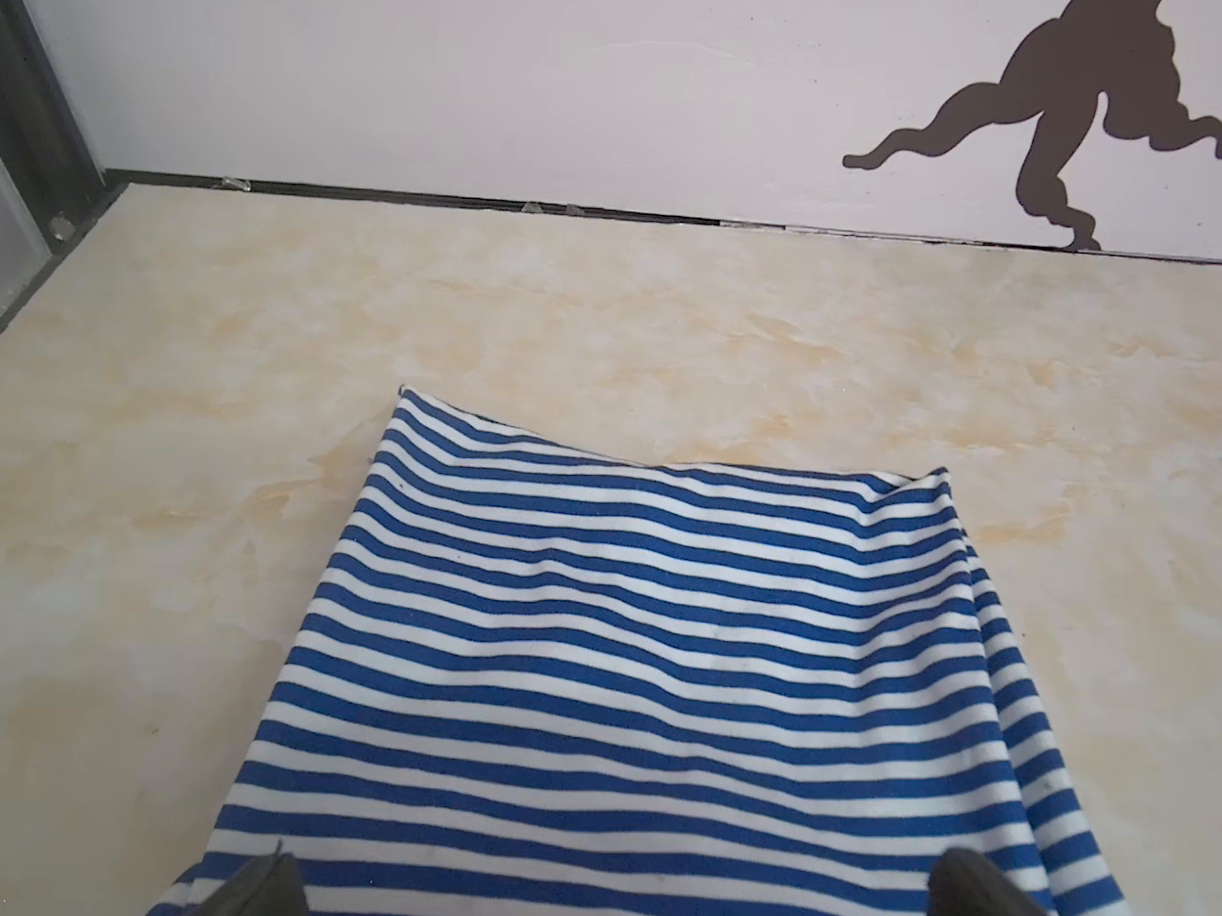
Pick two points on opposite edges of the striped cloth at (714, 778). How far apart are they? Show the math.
Actual size ≈ 21.8 cm
Endpoints: (266, 710), (1091, 836)
Apparent size = √((1091 − 266)² + (836 − 710)²) = 835 px
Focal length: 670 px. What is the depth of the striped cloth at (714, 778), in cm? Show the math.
Distance from the camera = focal length × actual size / apparent size = 670 × 21.8 / 835 = 17.5 cm
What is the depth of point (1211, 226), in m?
0.461
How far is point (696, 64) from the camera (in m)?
0.378
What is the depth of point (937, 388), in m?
0.326
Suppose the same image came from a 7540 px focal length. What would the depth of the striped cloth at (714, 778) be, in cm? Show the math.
Distance from the camera = focal length × actual size / apparent size = 7540 × 21.8 / 835 = 196.9 cm
